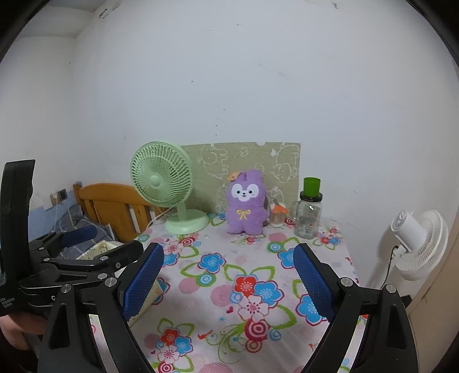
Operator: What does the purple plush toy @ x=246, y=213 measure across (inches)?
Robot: About 4.7 in.
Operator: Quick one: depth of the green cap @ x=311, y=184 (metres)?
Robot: It's 0.463 m away.
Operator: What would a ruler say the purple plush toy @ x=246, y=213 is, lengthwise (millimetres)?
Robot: I'd guess 218 mm.
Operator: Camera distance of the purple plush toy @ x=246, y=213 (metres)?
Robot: About 0.556 m.
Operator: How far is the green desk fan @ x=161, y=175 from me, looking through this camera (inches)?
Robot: 18.9 in, roughly.
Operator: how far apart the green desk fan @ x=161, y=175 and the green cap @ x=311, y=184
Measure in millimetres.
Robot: About 430 mm, straight-line.
